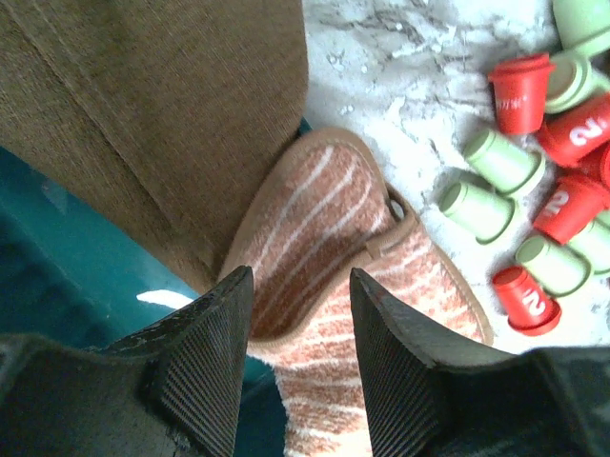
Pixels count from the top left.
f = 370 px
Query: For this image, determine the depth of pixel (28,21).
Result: Roughly 4.5 in.
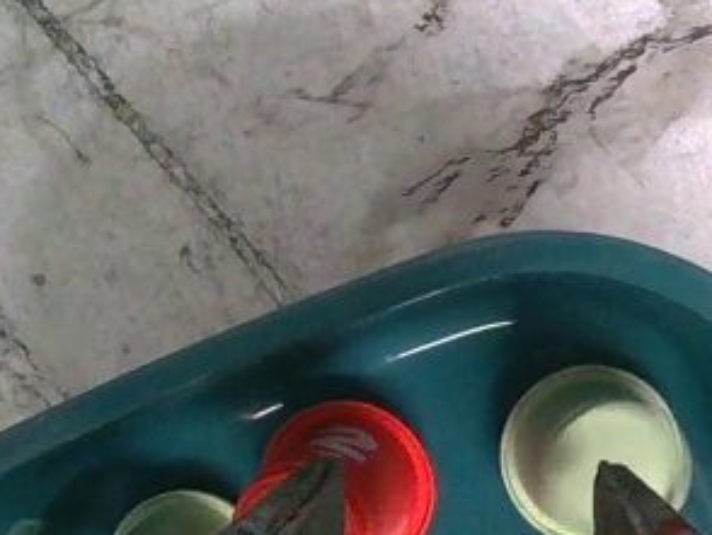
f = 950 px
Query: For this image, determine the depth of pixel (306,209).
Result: Roughly 8.1 in.
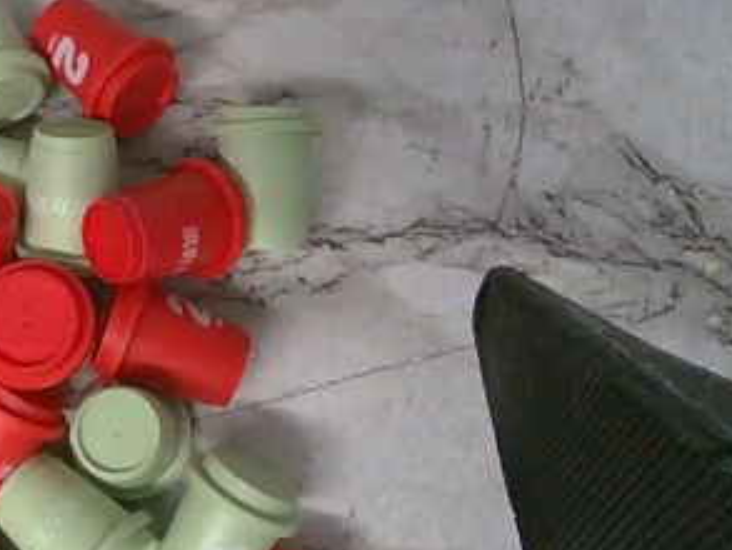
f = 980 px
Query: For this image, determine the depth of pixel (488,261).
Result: Roughly 12.8 in.
